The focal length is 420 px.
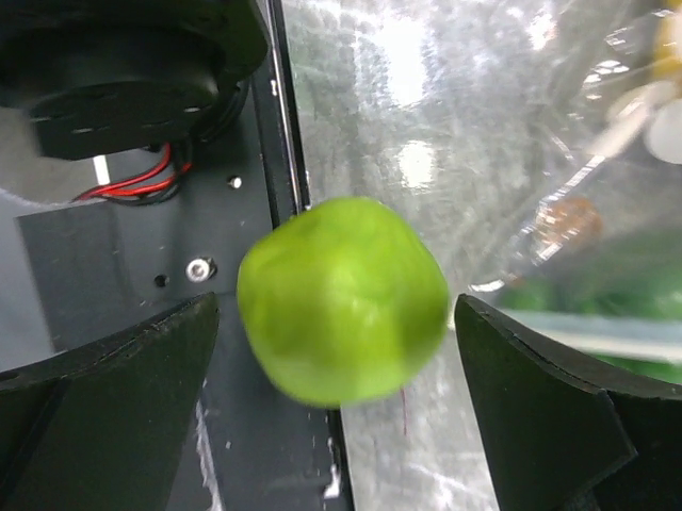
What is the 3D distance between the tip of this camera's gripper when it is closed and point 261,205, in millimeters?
68

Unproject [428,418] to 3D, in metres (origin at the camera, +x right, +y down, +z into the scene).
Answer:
(0.042, 0.087, 0.219)

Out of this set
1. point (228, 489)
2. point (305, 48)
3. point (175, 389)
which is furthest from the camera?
point (228, 489)

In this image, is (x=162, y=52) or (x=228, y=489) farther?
(x=228, y=489)

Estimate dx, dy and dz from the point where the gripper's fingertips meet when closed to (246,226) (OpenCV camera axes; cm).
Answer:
(-4.2, -3.1, 4.3)

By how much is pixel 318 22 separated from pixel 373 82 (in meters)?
0.037

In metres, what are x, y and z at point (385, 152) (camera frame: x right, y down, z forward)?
(0.017, -0.048, 0.200)

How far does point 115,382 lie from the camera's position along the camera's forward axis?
8.7 cm

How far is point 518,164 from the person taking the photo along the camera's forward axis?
0.204 m

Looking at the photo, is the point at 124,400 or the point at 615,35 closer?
the point at 124,400

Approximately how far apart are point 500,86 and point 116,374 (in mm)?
195

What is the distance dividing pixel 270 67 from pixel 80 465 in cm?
16.9

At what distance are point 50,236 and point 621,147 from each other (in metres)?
0.276

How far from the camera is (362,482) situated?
22.2 centimetres

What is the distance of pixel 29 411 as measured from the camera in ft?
0.210

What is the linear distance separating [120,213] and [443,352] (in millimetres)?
169

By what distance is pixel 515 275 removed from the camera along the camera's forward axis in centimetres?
21.1

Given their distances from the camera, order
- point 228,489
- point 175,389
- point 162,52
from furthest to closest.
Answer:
point 228,489 > point 175,389 > point 162,52

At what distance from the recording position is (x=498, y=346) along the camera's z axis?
108mm

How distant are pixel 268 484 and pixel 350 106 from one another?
195 millimetres

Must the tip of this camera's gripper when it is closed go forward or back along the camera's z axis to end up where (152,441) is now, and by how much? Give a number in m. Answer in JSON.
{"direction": "back", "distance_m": 0.046}

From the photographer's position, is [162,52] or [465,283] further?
[465,283]

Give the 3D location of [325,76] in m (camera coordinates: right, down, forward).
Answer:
(-0.011, -0.082, 0.194)

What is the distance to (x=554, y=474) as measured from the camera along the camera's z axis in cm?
7.8

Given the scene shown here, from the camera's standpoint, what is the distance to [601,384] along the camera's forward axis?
72 mm

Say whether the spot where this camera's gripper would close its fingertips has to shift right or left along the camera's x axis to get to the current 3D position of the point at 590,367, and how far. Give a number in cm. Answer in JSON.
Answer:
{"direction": "right", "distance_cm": 5.4}

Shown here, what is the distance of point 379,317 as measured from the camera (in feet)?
0.421
